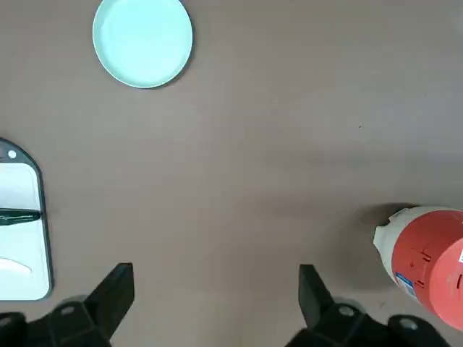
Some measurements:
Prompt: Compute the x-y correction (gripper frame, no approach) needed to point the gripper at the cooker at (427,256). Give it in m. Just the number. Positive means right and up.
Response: [+0.306, -0.107]

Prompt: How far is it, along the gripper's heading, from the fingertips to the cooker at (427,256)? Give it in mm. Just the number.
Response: 268

